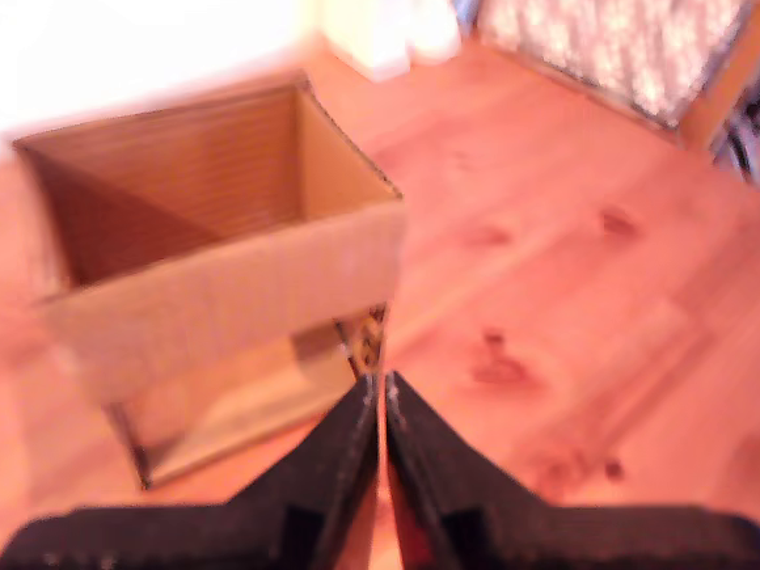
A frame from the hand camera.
Prompt: 7cm of clearance, enough for the cardboard dice tower at pixel (152, 294)?
A) No B) Yes
Response: A

